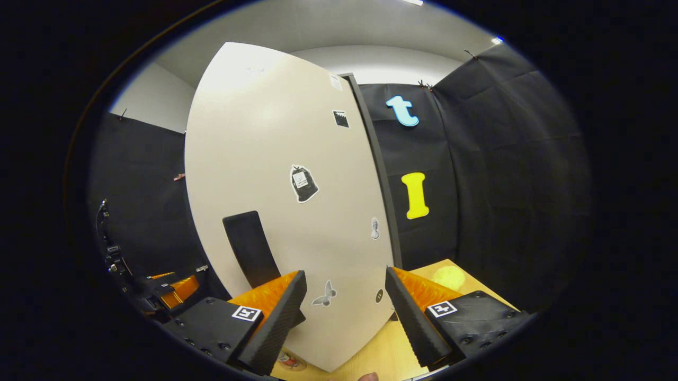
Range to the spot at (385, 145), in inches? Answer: 33.3
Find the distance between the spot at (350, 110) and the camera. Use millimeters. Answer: 317
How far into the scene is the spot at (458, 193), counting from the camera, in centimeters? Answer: 85.1
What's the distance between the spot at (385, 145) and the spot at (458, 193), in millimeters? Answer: 551
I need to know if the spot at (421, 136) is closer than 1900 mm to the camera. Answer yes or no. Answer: Yes.
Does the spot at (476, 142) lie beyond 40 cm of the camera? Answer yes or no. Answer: Yes.
